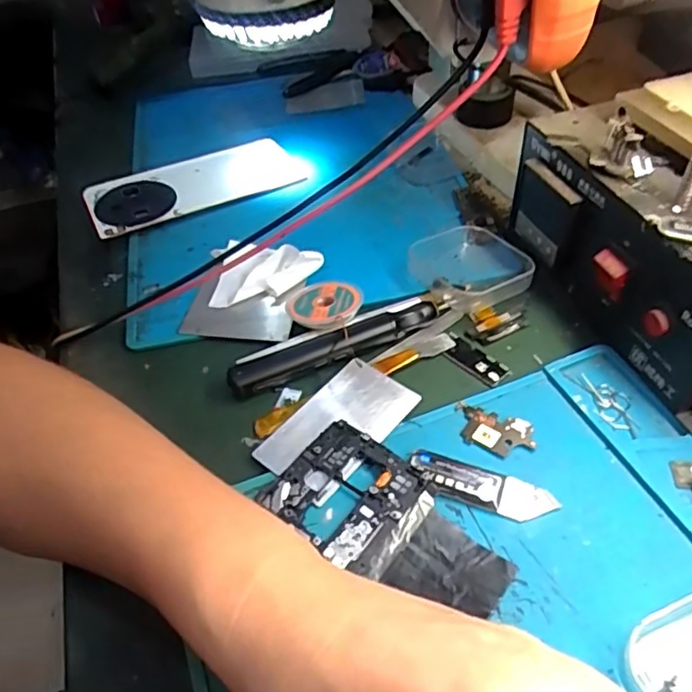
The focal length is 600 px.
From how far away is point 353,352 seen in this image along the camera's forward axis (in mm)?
334

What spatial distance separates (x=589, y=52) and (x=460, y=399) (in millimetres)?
374

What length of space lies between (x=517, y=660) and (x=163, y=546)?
0.117 metres

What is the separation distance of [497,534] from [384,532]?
5.0 cm

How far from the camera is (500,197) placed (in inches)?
17.74

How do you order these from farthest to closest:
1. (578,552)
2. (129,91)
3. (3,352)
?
(129,91), (3,352), (578,552)

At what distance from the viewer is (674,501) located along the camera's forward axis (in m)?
0.264

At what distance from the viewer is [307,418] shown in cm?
30.7

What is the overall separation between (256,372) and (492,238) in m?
0.186

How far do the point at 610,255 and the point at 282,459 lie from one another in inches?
7.45

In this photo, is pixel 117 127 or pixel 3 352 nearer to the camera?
pixel 3 352

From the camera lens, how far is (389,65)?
565 mm

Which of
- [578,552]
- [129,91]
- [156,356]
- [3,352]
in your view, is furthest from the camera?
[129,91]

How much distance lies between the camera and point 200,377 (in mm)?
337

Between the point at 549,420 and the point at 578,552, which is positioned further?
the point at 549,420

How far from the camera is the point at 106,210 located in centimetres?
44.5

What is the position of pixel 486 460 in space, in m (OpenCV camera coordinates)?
(0.067, 0.054, 0.284)

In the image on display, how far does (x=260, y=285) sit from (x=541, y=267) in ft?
0.556

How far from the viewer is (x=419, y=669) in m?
0.161

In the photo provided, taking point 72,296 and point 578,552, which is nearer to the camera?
point 578,552

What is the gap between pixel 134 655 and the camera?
0.234 meters

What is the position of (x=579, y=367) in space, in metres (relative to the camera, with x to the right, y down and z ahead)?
(0.125, 0.011, 0.320)

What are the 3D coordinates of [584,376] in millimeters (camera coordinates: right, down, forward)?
(125, 16, 316)
